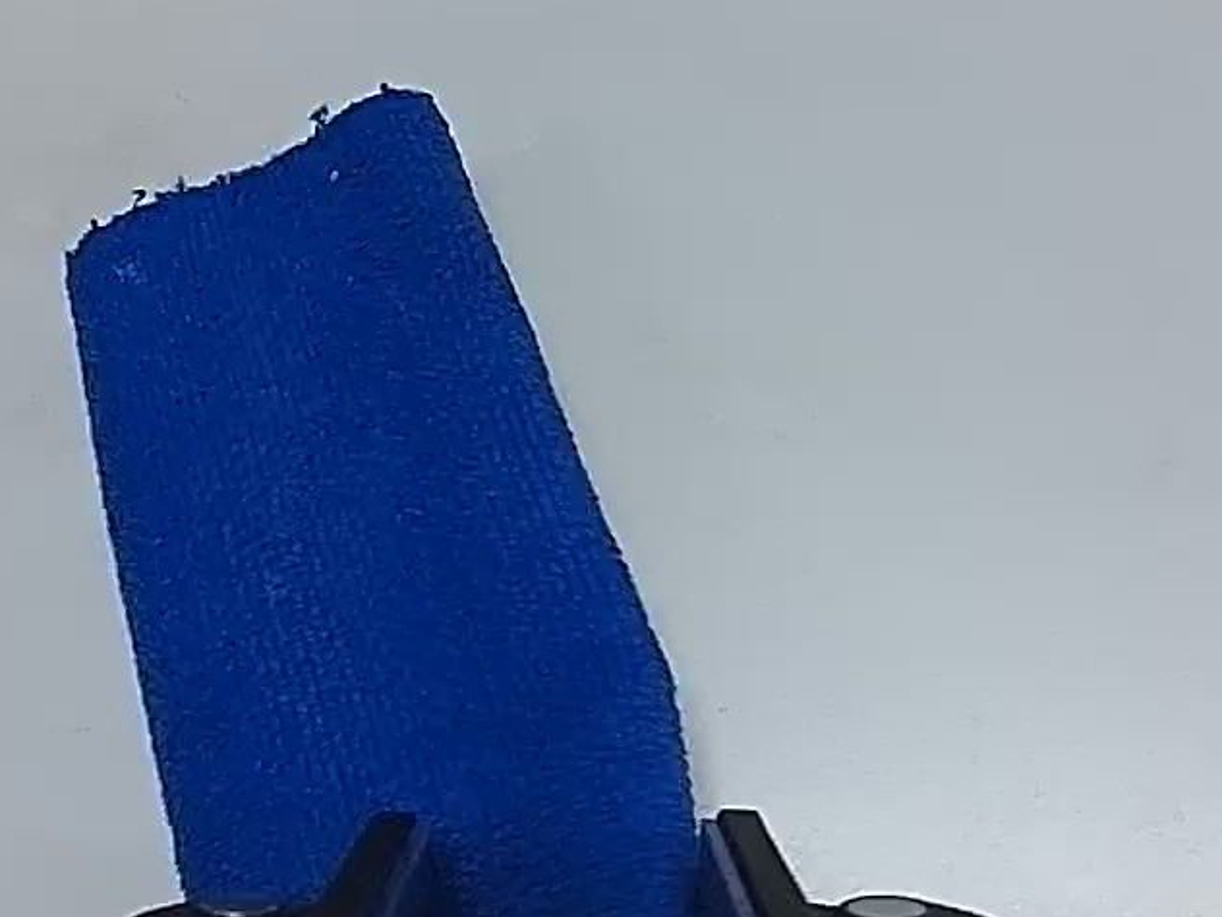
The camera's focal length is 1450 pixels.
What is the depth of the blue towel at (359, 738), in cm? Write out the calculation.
True size ≈ 6.4 cm
Edge pixels: (160, 797), (661, 650)
Size in the image = √((661 - 160)² + (797 - 650)²) = 522 px
Distance from the camera = focal length · true size / size in the image = 1450 · 6.4 / 522 = 17.8 cm
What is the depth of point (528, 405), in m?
0.189
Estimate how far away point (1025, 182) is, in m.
0.228
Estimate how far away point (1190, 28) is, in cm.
23.5
